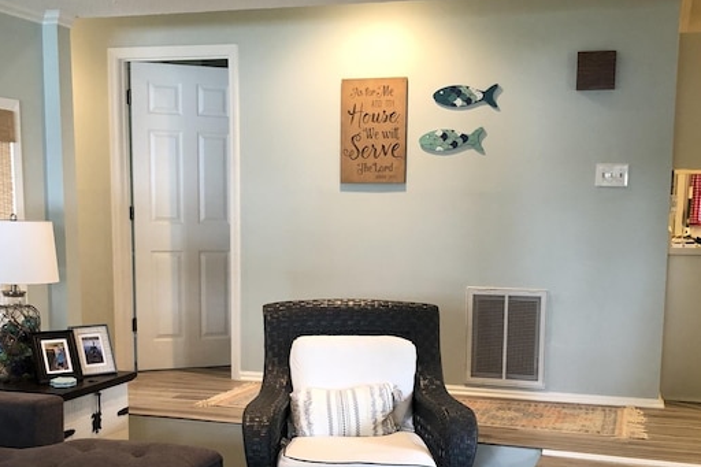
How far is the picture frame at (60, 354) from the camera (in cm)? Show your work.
Opposite edges: (38, 332), (48, 384)
Physical size ~ 23.2 cm
Size in the image = sqrt((48 - 38)**2 + (384 - 332)**2) = 53 px
Focal length ~ 950 px
Depth = focal length * physical size / size in the image = 950 * 23.2 / 53 = 415.8 cm
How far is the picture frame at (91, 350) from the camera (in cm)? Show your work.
Opposite edges: (89, 325), (99, 374)
Physical size ~ 23.1 cm
Size in the image = sqrt((99 - 89)**2 + (374 - 325)**2) = 50 px
Depth = focal length * physical size / size in the image = 950 * 23.1 / 50 = 438.9 cm
